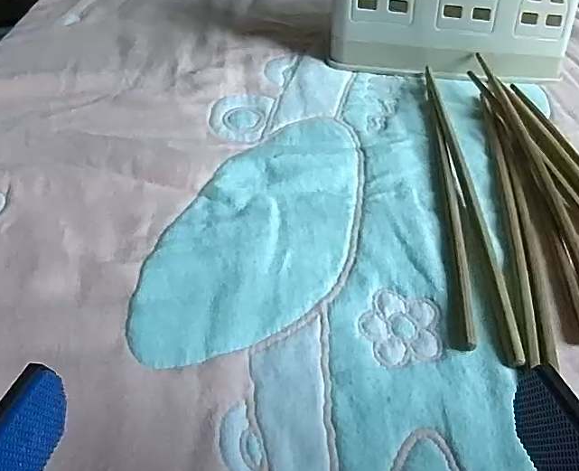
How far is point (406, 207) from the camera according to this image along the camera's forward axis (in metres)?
0.291

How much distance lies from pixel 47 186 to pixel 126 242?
7.3 cm

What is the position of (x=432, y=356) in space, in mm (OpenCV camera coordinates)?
(61, 52, 229)

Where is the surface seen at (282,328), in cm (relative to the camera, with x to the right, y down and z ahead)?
(-0.3, 4.0, 23.8)

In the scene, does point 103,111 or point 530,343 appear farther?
point 103,111

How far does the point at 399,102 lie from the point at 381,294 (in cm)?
16.8

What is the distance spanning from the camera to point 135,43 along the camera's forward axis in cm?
43.3

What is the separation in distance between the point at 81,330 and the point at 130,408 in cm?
4.6

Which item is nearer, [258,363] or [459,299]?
[258,363]

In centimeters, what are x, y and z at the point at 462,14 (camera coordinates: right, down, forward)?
(12.4, -15.8, 36.4)

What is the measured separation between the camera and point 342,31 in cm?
38.6

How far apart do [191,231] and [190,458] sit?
0.119 metres

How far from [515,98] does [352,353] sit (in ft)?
0.767

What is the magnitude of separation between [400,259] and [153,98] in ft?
0.683

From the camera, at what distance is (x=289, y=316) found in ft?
0.797

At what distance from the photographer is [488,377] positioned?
0.716 ft

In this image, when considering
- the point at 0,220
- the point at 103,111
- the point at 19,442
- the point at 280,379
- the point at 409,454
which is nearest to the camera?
the point at 19,442

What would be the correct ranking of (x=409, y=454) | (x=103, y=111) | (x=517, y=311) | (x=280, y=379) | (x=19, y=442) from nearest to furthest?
1. (x=19, y=442)
2. (x=409, y=454)
3. (x=280, y=379)
4. (x=517, y=311)
5. (x=103, y=111)

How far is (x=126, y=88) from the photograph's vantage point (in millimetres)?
378

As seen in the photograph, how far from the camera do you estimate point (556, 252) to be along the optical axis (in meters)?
0.264

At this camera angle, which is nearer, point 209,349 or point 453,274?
point 209,349

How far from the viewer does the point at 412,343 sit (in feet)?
0.769

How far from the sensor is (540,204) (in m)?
0.289
